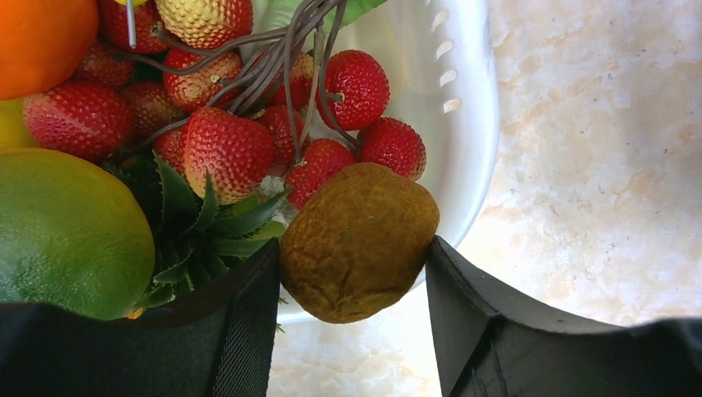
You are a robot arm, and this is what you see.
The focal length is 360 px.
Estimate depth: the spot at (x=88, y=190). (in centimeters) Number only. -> 11.6
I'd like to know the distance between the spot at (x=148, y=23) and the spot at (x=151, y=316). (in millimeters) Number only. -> 129
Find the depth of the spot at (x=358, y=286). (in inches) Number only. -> 4.9
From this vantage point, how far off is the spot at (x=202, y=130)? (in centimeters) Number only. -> 13.2
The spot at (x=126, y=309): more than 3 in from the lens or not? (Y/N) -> Y
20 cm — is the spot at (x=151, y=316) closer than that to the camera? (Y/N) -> Y
